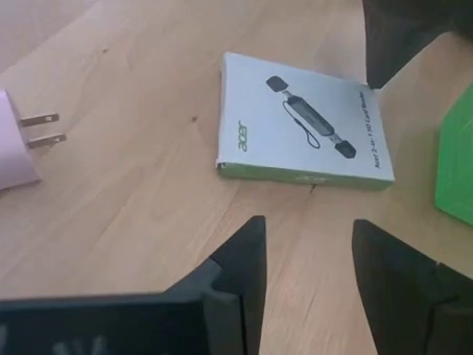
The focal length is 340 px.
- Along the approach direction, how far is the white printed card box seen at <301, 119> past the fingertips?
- About 12.6 cm along the axis.
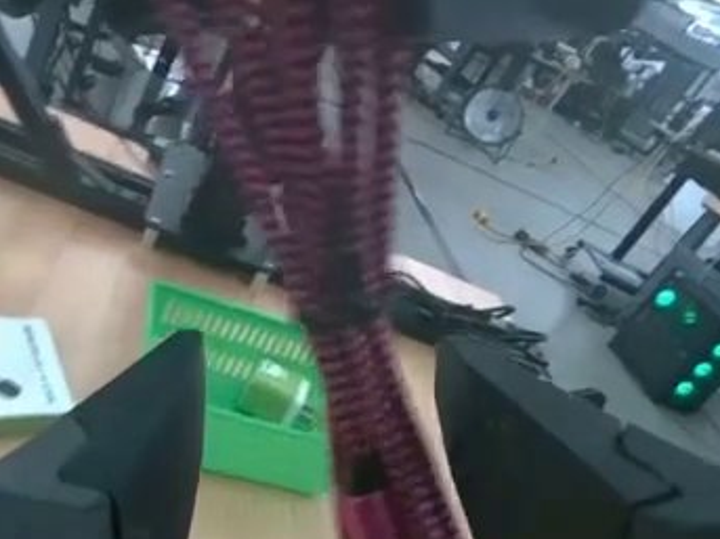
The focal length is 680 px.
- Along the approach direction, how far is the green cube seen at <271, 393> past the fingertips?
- About 29.6 cm along the axis.
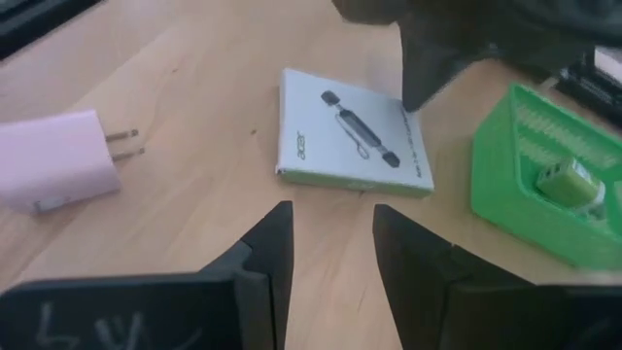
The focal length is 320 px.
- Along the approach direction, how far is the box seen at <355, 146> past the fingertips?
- About 11.9 cm along the axis.
